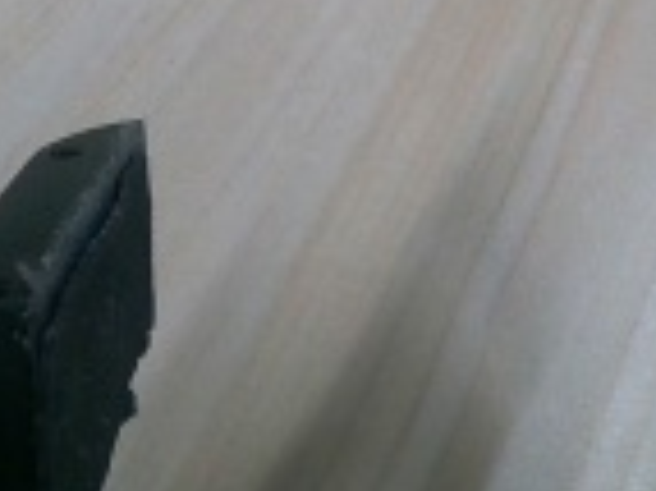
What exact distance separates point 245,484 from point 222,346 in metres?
0.02

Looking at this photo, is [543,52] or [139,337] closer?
[139,337]

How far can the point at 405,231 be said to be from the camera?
139 millimetres

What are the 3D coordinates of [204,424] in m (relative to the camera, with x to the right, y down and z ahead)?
(-0.015, 0.022, 0.127)

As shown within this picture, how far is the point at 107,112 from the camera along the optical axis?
0.14m

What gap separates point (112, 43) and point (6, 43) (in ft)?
0.05

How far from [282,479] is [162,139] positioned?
0.155 ft

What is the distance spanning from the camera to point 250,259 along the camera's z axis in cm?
13.4

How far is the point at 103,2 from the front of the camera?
14.0 cm

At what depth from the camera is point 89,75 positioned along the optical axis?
0.450 ft

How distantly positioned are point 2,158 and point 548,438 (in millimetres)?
81

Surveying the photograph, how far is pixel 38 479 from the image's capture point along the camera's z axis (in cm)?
7.3

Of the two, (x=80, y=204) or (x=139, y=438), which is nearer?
(x=80, y=204)

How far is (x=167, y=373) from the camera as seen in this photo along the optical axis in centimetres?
12.8

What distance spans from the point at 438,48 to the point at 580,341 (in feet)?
0.15

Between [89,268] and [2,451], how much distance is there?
16 millimetres

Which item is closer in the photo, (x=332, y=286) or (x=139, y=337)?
(x=139, y=337)

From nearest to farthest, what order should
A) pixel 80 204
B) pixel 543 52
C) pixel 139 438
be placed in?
pixel 80 204, pixel 139 438, pixel 543 52

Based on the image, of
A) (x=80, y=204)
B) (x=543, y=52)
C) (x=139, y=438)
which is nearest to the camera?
(x=80, y=204)

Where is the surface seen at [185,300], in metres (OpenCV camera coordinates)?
(-0.018, 0.007, 0.131)

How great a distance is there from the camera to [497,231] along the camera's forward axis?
141mm

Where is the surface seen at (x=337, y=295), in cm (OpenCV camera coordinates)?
(0.1, 0.6, 13.4)

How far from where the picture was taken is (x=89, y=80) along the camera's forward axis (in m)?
0.14
